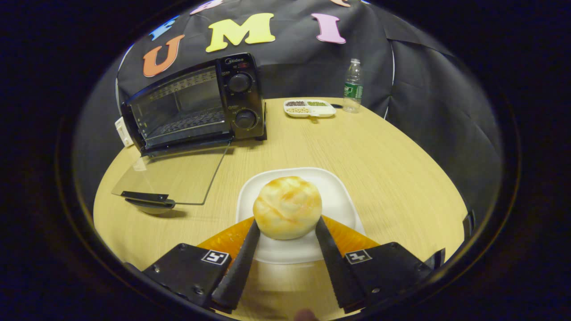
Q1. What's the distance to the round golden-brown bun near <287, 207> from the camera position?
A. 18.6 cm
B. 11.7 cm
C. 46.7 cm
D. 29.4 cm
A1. B

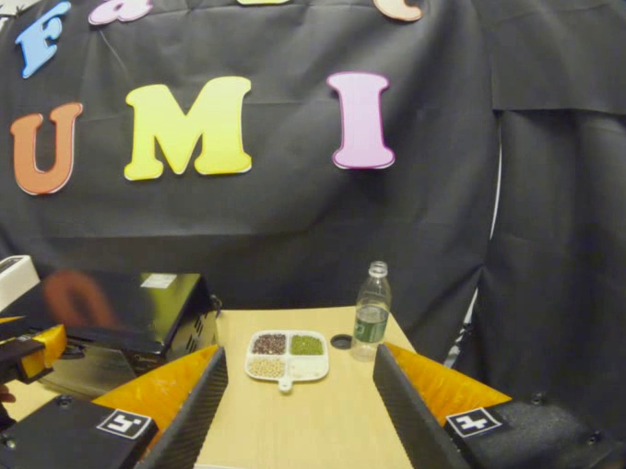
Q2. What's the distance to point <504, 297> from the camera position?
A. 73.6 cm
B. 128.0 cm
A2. A

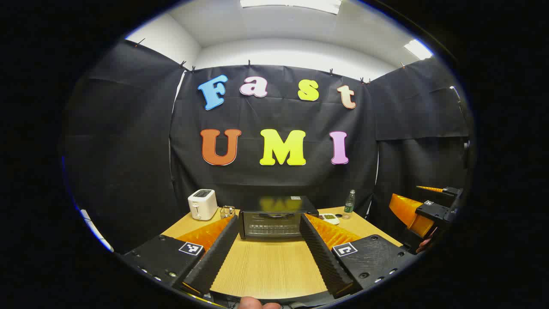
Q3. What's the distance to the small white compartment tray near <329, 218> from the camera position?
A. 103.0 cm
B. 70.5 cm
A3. B

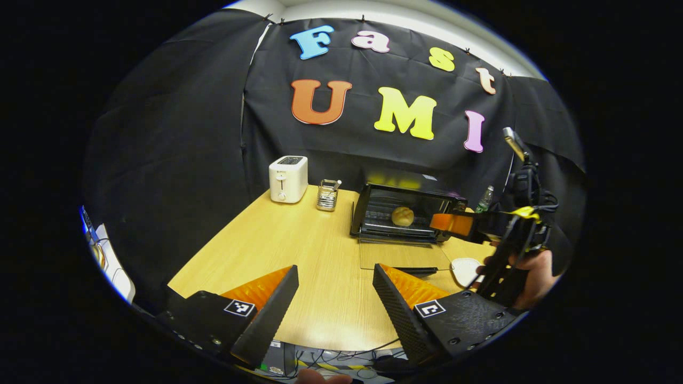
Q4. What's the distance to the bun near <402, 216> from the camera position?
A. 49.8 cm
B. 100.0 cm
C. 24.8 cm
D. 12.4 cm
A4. A

